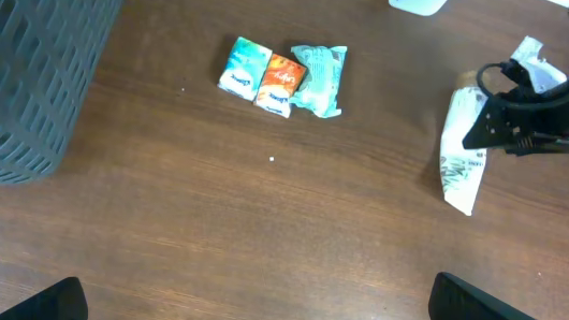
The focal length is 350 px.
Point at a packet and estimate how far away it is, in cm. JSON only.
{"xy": [285, 73], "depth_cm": 46.9}
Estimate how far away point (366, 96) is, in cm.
52.8
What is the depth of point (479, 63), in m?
0.590
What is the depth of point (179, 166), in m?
0.446
